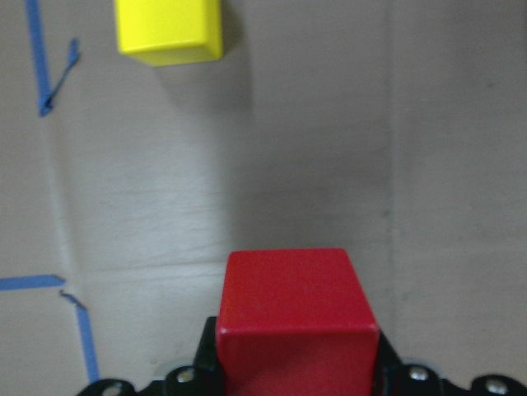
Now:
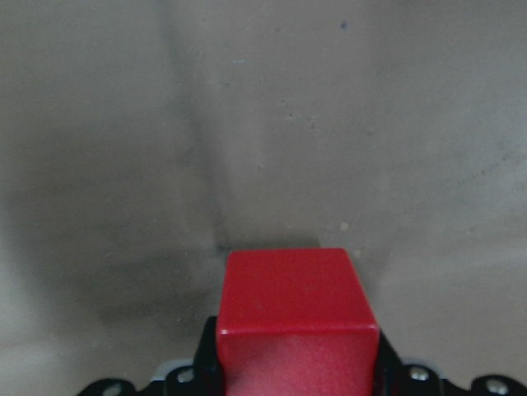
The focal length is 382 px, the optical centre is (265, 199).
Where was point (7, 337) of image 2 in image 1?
[159, 272]
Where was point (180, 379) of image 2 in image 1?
on the gripper
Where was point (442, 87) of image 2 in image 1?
[464, 128]
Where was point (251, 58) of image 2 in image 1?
[342, 103]
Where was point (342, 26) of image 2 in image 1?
[401, 87]
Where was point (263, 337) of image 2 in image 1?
moved
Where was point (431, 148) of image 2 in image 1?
[455, 166]
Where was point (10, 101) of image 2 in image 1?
[193, 119]
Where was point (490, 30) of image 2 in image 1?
[496, 93]
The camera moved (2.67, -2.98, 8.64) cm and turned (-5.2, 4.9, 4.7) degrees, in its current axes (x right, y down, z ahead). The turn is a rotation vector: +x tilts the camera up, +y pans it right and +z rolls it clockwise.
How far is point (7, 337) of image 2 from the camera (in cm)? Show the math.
Match in image 1: (159, 272)
Lens distortion: small
With the camera's turn undone = (159, 272) rotated by (5.2, -4.9, -4.7) degrees = (130, 248)
Shift in x = 130 - 7 = 123 px
Pixels from centre = 130 - 265 = -135 px
Depth = (focal length * move right - pixels from centre * move ahead) / shift = (382 * 2.67 - (-135) * 8.64) / 123 = (1019.94 - (-1166.4)) / 123 = 2186.34 / 123 = 17.8 cm
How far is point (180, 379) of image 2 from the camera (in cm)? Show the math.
Match in image 1: it moves with the camera, so can't triangulate
Estimated depth ≈ 10.8 cm
